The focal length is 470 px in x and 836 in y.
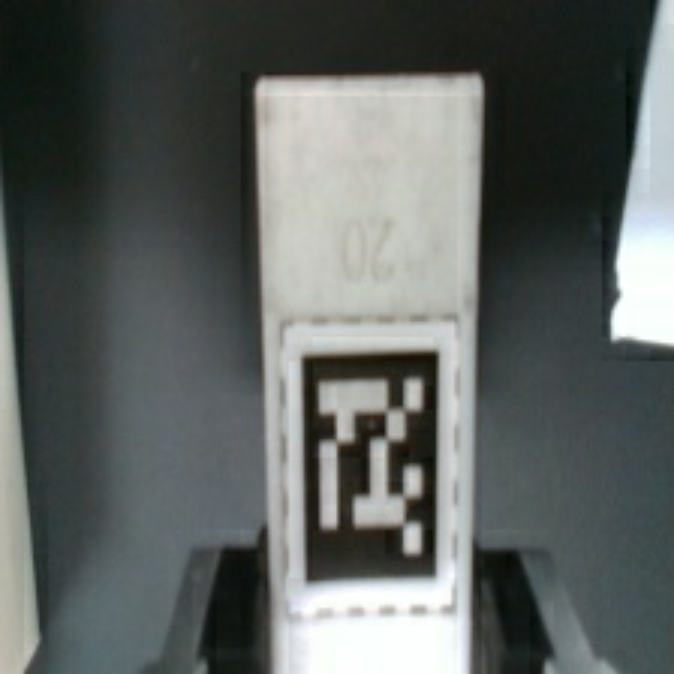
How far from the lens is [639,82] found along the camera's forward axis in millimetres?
94

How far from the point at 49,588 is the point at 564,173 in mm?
134

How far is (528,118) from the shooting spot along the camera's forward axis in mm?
96

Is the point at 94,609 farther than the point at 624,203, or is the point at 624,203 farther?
the point at 94,609

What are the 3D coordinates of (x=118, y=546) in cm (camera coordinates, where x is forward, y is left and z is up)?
(11.8, 5.5, -3.0)

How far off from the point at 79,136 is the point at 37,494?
0.052m

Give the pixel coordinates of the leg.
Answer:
[368, 272]

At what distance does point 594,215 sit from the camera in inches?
3.91

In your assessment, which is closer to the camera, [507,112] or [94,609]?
[507,112]

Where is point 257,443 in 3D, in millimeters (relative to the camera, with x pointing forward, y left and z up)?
(112, 20, -15)

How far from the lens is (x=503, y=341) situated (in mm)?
105

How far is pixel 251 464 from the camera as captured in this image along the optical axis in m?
0.113

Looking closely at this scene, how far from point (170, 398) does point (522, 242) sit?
8.1 centimetres

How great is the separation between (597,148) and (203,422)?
0.300ft

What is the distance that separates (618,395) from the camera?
106 mm

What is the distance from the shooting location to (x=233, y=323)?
10.6 cm

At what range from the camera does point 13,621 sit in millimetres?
106
